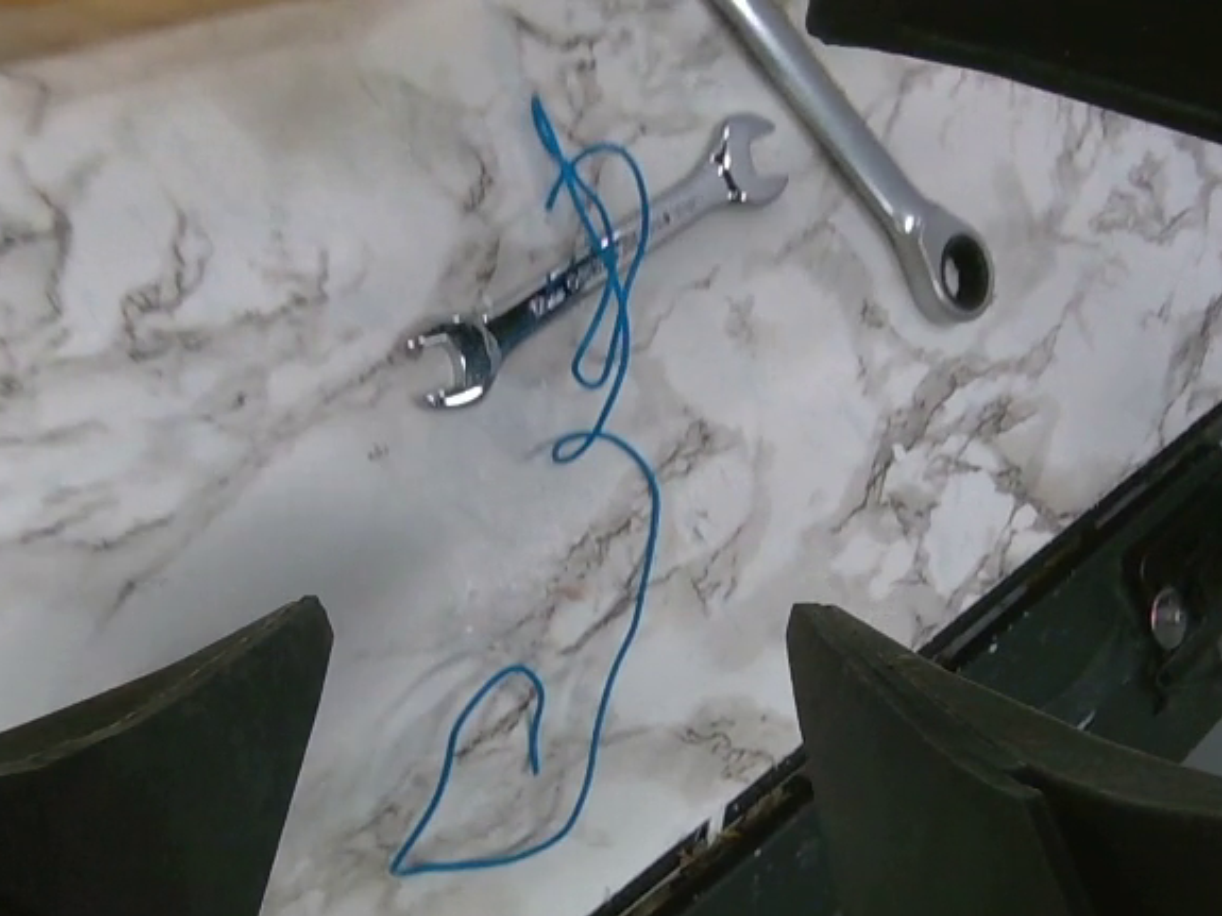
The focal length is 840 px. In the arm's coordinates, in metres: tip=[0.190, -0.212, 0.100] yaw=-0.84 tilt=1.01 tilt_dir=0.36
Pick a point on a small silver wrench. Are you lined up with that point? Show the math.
Small silver wrench: pixel (498, 328)
Going straight down, the gripper lands at: (421, 601)
Error right in the image ≈ 0.019 m
Error up in the image ≈ 0.073 m
Image right, in the arm's axes = (cos(yaw), sin(yaw)) = (cos(-0.84), sin(-0.84)) = (0.667, -0.745)
Image up, in the arm's axes = (-sin(yaw), cos(yaw)) = (0.745, 0.667)
Move = error right * image right + error up * image up = 0.019 * (0.667, -0.745) + 0.073 * (0.745, 0.667) = (0.067, 0.035) m
Goal = tip + move = (0.190, -0.212) + (0.067, 0.035) = (0.257, -0.177) m
Distance to move = sqrt(0.067^2 + 0.035^2) = 0.076 m
Lined up (within 0.02 m)? 0.076 >= 0.02, so no
